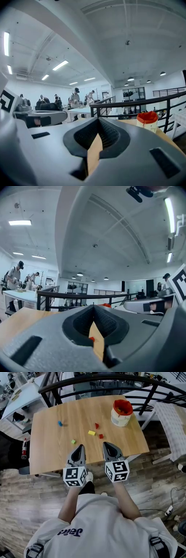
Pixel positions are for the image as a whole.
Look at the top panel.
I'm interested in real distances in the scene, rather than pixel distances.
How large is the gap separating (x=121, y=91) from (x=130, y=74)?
8.715ft

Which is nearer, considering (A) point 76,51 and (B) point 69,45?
(B) point 69,45

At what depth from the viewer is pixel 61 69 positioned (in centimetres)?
415.9

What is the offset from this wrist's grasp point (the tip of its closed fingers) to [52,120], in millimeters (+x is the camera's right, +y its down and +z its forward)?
(-105, 16, 4)

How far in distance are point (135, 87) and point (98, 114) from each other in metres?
7.21

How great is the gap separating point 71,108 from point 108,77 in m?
2.55

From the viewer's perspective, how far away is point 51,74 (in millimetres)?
4720

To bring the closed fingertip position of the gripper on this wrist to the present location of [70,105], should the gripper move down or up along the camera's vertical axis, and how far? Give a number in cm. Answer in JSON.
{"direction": "down", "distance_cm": 46.1}

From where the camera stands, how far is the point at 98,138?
1.475 feet

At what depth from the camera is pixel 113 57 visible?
9.345ft

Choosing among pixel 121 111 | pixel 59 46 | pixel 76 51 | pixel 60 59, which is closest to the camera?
pixel 59 46

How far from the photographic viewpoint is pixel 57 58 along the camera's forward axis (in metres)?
2.80

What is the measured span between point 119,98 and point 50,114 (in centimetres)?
752.3

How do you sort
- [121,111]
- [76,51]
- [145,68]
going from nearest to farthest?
[76,51] < [145,68] < [121,111]

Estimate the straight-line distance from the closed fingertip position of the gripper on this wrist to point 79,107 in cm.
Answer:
221.0

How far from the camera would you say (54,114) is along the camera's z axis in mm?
120

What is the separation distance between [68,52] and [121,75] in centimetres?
507.1

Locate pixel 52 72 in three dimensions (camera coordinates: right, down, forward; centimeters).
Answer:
(-374.3, -183.2, 432.2)

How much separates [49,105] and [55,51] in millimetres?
3011

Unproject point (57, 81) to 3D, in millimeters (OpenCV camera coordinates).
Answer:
(-3981, -1233, 5551)

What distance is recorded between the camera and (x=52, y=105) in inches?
39.86

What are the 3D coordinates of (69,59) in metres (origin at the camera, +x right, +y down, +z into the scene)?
(-1.570, -2.146, 3.161)

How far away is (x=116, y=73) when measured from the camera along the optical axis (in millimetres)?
4706

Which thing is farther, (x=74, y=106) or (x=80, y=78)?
(x=80, y=78)

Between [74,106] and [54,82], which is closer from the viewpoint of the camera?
[74,106]

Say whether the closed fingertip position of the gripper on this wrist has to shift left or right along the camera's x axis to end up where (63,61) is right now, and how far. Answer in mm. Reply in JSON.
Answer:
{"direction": "left", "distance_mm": 1374}

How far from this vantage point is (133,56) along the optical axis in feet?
7.96
